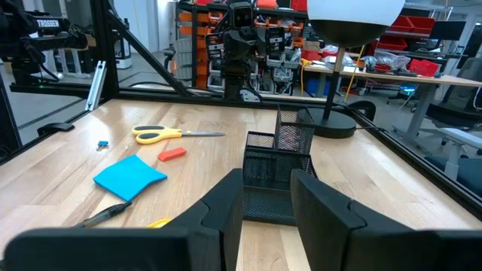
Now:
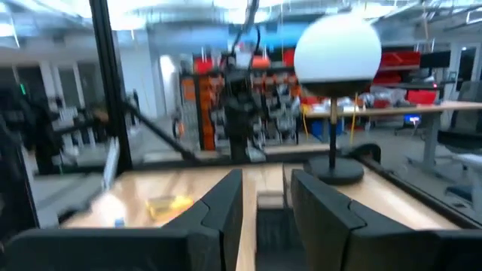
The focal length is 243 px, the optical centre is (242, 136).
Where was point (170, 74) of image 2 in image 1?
[166, 7]
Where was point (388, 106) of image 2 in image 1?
[389, 72]
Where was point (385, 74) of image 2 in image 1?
[392, 38]
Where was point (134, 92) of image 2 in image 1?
[125, 19]
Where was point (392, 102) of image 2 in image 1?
[393, 69]
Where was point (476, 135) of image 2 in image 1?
[464, 113]
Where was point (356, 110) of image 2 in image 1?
[356, 70]
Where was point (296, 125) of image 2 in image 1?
[292, 78]
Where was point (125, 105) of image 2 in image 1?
[115, 20]
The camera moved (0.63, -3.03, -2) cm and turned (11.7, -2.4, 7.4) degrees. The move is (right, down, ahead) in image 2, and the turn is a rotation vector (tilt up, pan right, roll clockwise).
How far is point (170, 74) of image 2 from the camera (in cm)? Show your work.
Match in image 1: (166, 7)
Lens distortion: small
Corrected for the turn = (166, 7) rotated by (-11.7, 2.4, -7.4) degrees = (171, 75)
Disparity in x = 171 - 170 = 1 px, too small to triangulate
Depth: about 476.9 cm
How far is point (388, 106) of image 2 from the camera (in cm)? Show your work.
Match in image 1: (389, 72)
Lens distortion: small
Corrected for the turn = (389, 72) rotated by (-11.7, 2.4, -7.4) degrees = (391, 103)
Disparity in x = 391 - 388 = 3 px, too small to triangulate
Depth: about 241.9 cm
